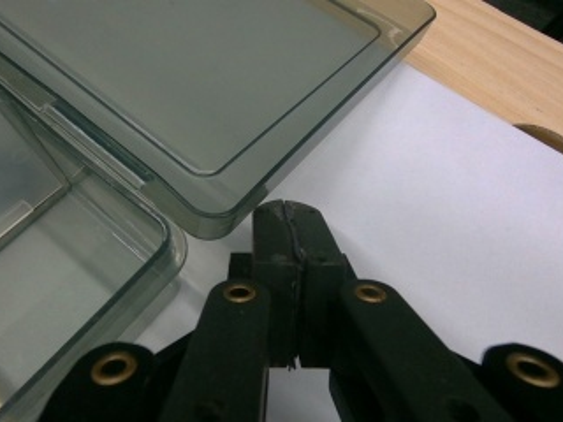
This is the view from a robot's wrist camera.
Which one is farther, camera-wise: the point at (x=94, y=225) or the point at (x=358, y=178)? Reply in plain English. The farther one is the point at (x=358, y=178).
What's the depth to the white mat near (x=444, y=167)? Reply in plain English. Somewhere near 13.6 cm.
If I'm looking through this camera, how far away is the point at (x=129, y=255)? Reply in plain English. About 10.6 cm from the camera.
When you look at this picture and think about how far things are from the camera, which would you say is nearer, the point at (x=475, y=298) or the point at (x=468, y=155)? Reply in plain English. It's the point at (x=475, y=298).
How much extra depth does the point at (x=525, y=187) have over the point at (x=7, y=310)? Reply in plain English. 4.2 cm, approximately.
